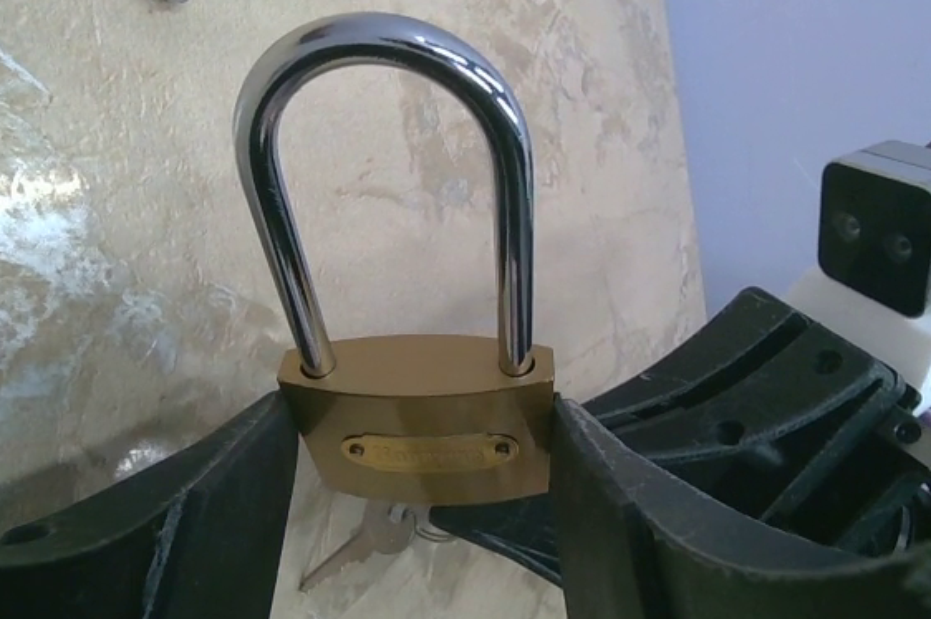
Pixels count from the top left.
Can you tell whether the brass padlock at (408, 419) is broader than 3.5 inches? Return a boolean. false
From where this photo was taken, how far away is the key at (386, 530)? Tell me briefly. Looks like 8.9 inches.
Find which of the steel shackle at (360, 38) and the brass padlock at (408, 419) lies farther from the camera. Answer in a sentence. The brass padlock, it's more distant.
How far is the steel shackle at (360, 38) from the brass padlock at (408, 419)? Tell me briefly. Looks like 2.8 inches.
